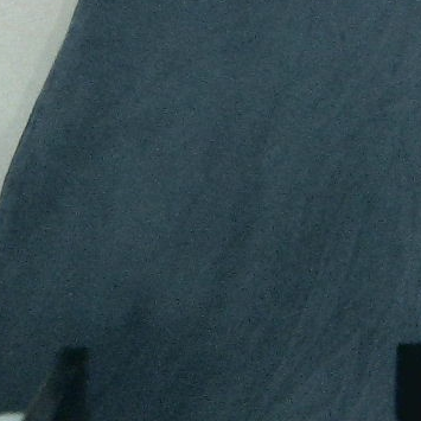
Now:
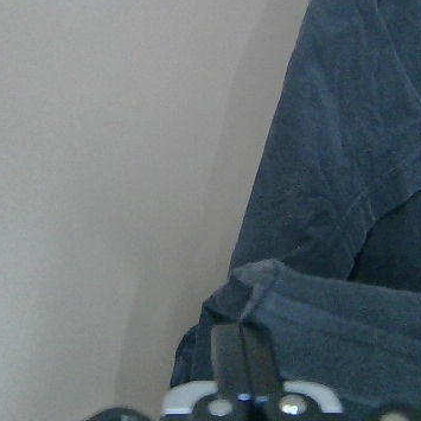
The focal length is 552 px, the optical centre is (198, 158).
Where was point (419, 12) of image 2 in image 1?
out of view
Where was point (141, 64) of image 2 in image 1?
out of view
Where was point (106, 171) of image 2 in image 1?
out of view
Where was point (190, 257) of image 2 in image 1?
out of view
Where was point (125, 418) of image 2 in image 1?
out of view
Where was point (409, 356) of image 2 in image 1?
out of view
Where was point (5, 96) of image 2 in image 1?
out of view
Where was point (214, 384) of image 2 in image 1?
on the gripper
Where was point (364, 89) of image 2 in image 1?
out of view
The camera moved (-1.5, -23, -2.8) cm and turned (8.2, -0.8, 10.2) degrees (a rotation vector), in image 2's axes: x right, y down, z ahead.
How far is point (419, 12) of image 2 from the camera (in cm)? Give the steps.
In image 1: out of view, so can't triangulate
Depth by eye: about 37.7 cm
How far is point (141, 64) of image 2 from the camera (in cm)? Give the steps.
In image 1: out of view, so can't triangulate
Depth by eye: about 33.5 cm
